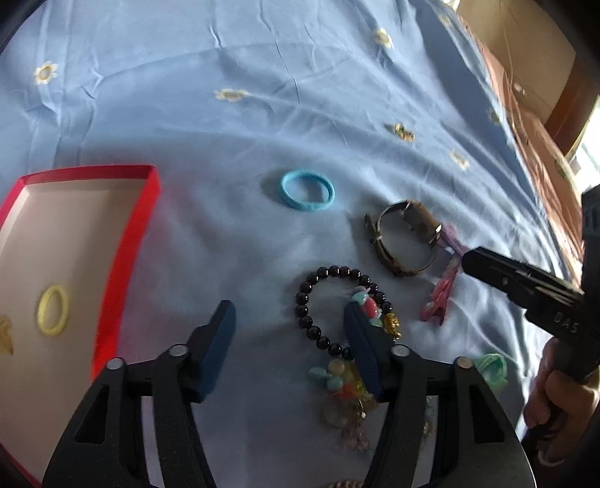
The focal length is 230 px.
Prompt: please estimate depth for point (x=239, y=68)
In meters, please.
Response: 0.249m or so.

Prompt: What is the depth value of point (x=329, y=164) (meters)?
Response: Point (x=329, y=164) sits about 0.187m away.

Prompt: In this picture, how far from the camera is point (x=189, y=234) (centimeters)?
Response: The depth is 15.1cm.

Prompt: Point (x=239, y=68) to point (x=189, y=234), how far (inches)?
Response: About 10.3in, straight-line.

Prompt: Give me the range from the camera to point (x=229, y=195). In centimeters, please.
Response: Roughly 16.7cm.

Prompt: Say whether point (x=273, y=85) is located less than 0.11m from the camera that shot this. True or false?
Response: false

